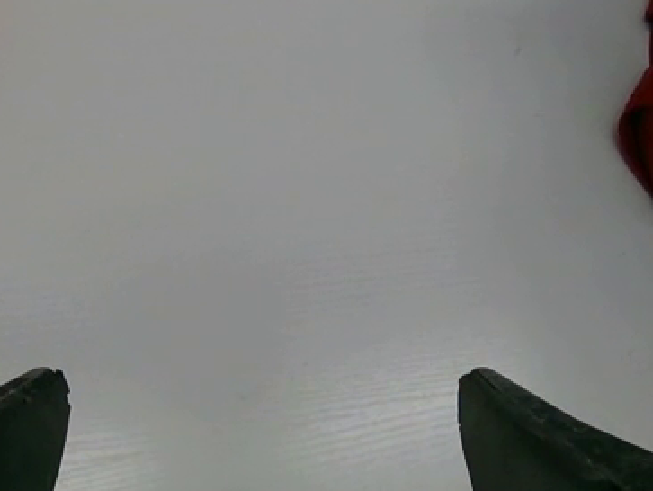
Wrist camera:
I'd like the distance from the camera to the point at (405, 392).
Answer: 38.3 centimetres.
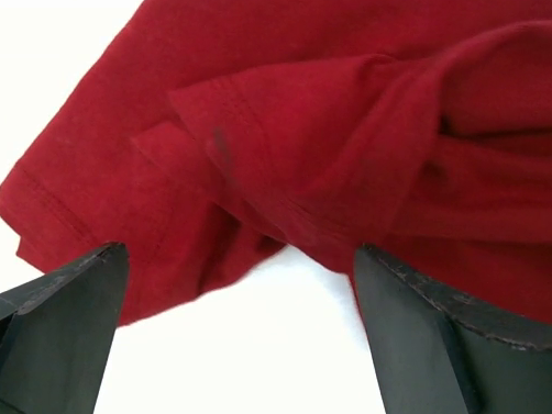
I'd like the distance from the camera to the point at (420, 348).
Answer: 9.1 centimetres.
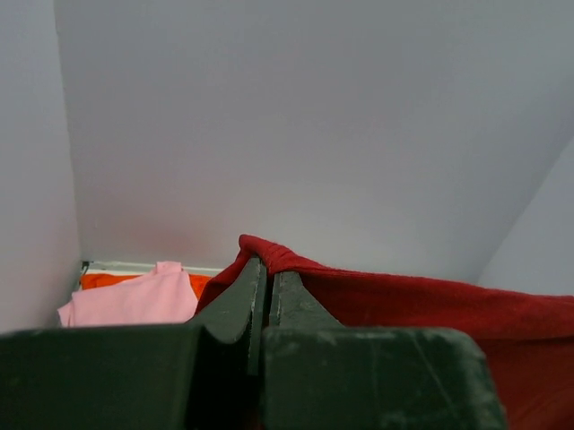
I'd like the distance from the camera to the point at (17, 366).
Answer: 3.2 centimetres.
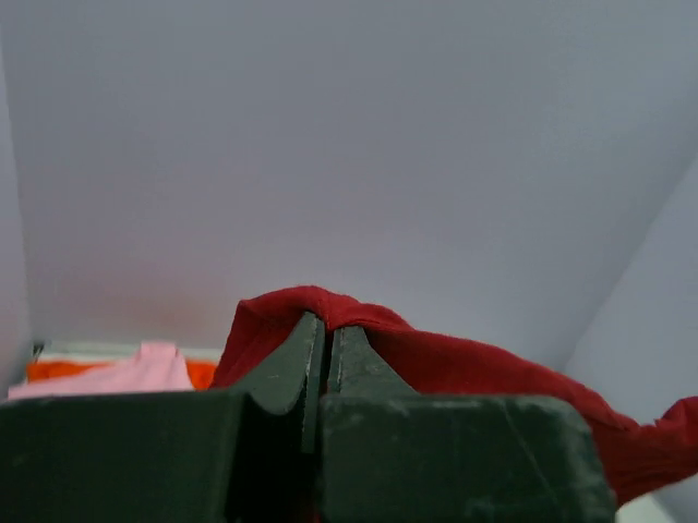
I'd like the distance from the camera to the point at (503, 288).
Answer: 92.6 centimetres.
